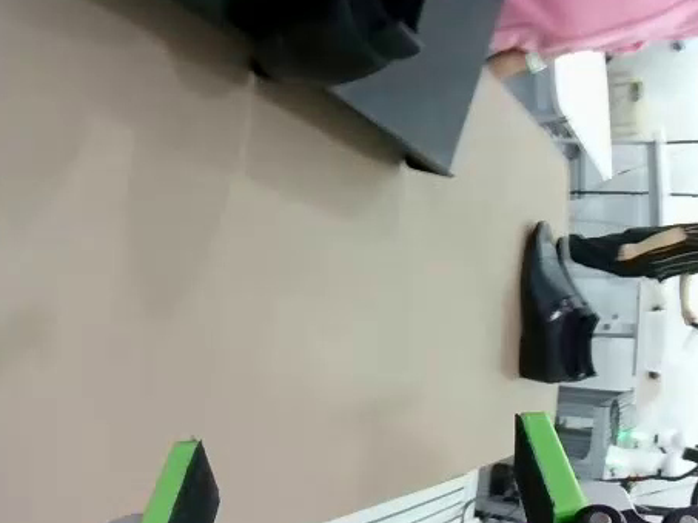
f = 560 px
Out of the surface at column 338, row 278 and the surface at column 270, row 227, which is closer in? the surface at column 270, row 227
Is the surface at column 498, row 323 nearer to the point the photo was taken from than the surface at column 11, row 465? no
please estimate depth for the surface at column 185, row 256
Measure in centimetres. 37.4 cm
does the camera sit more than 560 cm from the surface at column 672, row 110 no
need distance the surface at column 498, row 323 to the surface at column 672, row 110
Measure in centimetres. 356.0 cm
